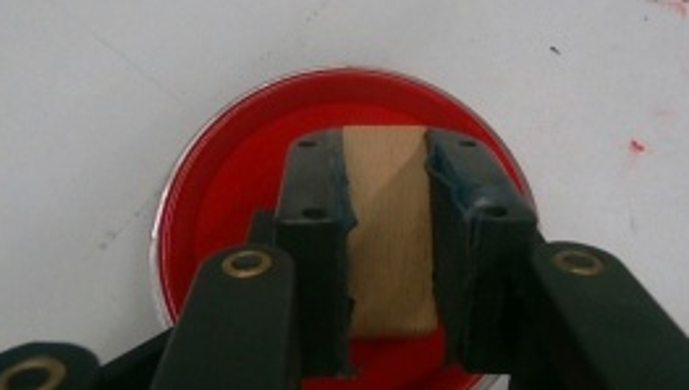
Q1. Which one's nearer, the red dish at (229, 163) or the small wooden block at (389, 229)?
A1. small wooden block

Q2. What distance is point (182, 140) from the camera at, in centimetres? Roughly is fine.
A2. 14

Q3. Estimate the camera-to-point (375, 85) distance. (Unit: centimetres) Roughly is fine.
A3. 13

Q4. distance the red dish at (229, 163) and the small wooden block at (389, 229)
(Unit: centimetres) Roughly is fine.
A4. 4

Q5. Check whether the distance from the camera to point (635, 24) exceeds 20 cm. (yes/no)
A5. no

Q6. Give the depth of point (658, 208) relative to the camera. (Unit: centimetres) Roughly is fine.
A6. 13

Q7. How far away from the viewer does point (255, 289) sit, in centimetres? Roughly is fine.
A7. 7

